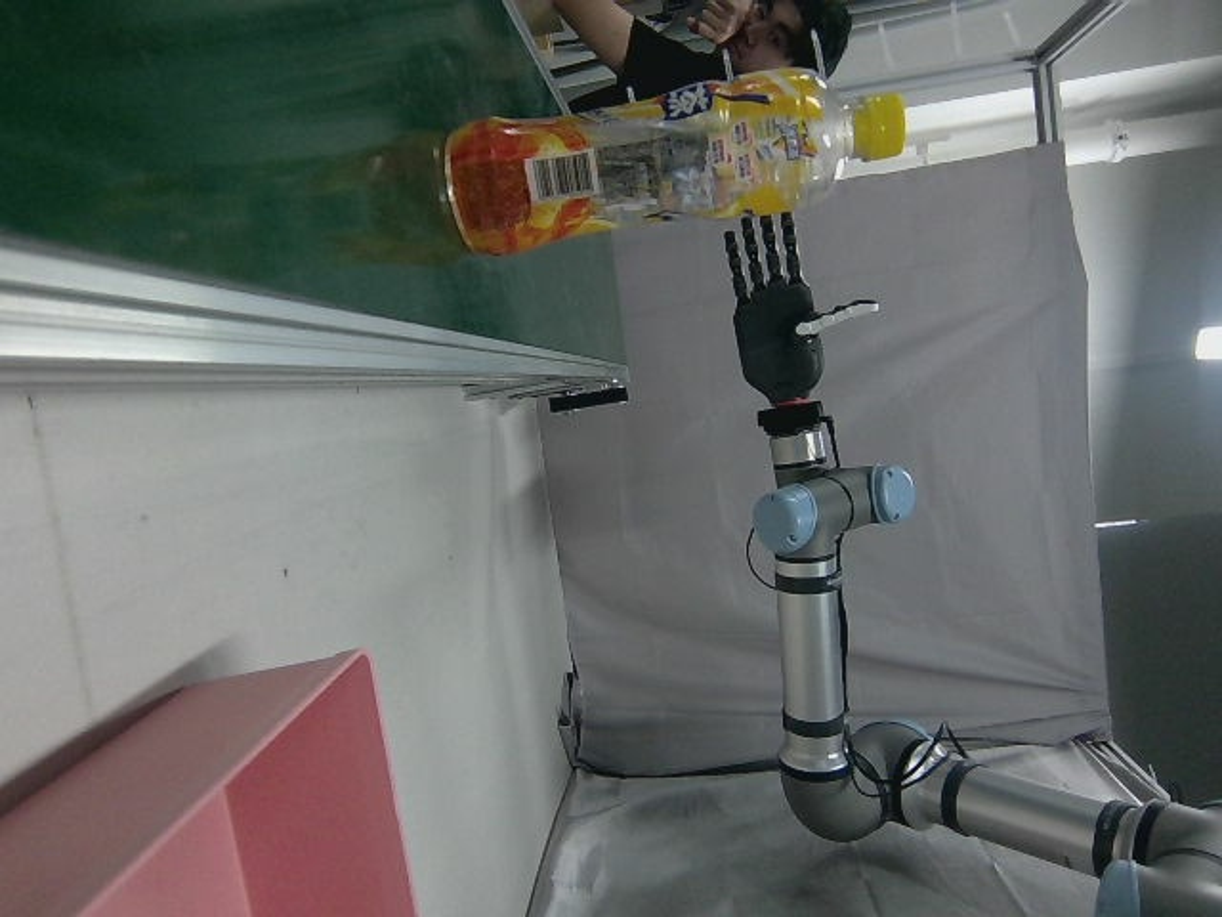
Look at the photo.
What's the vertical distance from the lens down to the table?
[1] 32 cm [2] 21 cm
1
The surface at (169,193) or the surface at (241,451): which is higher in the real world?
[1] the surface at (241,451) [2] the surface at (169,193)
2
